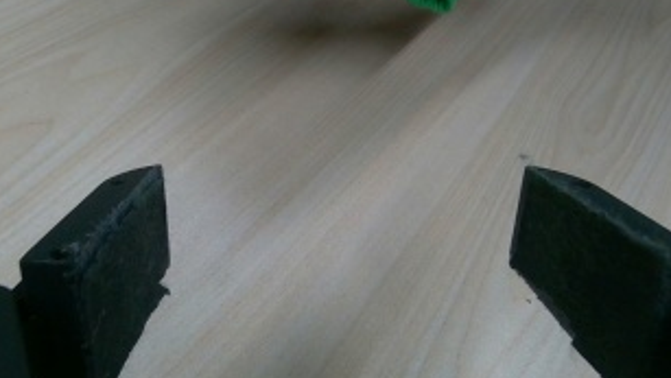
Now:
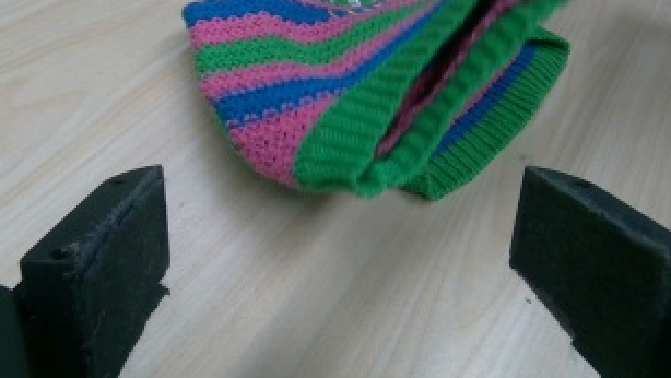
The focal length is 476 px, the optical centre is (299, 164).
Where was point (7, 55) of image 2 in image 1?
[65, 31]
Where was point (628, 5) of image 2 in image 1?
out of view
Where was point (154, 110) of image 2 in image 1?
[204, 83]
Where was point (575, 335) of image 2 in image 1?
on the gripper
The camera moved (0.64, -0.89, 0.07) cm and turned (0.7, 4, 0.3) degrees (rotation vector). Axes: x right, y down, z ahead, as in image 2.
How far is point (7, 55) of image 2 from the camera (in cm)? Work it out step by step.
Same point in image 1: (65, 31)
Lens distortion: small
Corrected for the turn = (65, 31) rotated by (-0.7, -4, -0.3) degrees = (22, 34)
Disparity in y = 34 - 55 = -21 px
Pixels from centre = 34 - 164 = -130 px
Depth = (focal length * move down - pixels from centre * move ahead) / disparity = (476 * (-0.89) - (-130) * 0.07) / (-21) = (-423.64 - (-9.1)) / (-21) = -414.54 / (-21) = 19.7 cm
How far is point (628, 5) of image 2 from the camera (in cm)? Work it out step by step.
Same point in image 1: out of view, so can't triangulate
Depth by eye: about 31.5 cm
